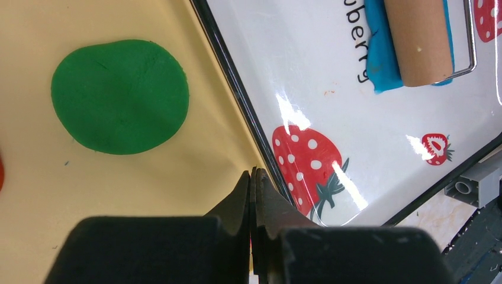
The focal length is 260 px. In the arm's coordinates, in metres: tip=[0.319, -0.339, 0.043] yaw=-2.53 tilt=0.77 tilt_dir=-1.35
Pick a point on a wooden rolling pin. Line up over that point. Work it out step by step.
Wooden rolling pin: at (417, 21)
Spot straight below the gripper: (243, 166)
Offset right in the picture ≈ 0.110 m
Offset up in the picture ≈ 0.095 m
Picture right, in the arm's axes = (cos(yaw), sin(yaw)) = (cos(-2.53), sin(-2.53)) = (-0.819, -0.574)
Picture up, in the arm's axes = (-sin(yaw), cos(yaw)) = (0.574, -0.819)
Move = offset right · picture right + offset up · picture up = 0.110 · (-0.819, -0.574) + 0.095 · (0.574, -0.819) = (-0.036, -0.141) m
New position = tip + move = (0.319, -0.339) + (-0.036, -0.141) = (0.283, -0.480) m
Distance to move = √((-0.036)² + (-0.141)²) = 0.146 m
Lined up before moving (within 0.02 m)? 0.146 ≥ 0.02, so no
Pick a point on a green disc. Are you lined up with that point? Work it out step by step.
Green disc: at (119, 88)
Spot straight below the gripper: (243, 166)
Offset right in the picture ≈ -0.070 m
Offset up in the picture ≈ 0.049 m
Picture right, in the arm's axes = (cos(yaw), sin(yaw)) = (cos(-2.53), sin(-2.53)) = (-0.819, -0.574)
Picture up, in the arm's axes = (-sin(yaw), cos(yaw)) = (0.574, -0.819)
Move = offset right · picture right + offset up · picture up = -0.070 · (-0.819, -0.574) + 0.049 · (0.574, -0.819) = (0.085, 0.000) m
New position = tip + move = (0.319, -0.339) + (0.085, 0.000) = (0.404, -0.339) m
Distance to move = √(0.085² + 0.000²) = 0.085 m
Lined up (within 0.02 m)? 0.085 ≥ 0.02, so no
